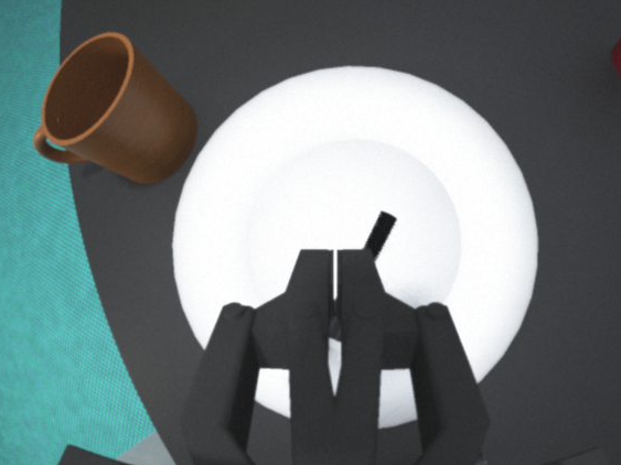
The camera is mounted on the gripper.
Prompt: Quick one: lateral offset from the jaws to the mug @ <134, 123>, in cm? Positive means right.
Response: -11.1

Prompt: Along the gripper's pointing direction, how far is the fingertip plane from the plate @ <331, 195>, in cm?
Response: 11.8

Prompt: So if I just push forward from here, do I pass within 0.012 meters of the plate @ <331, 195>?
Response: No

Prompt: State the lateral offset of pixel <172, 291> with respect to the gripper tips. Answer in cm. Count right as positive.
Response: -11.2

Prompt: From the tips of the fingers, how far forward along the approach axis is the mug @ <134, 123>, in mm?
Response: 87

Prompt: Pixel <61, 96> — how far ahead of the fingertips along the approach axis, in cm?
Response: 9.8

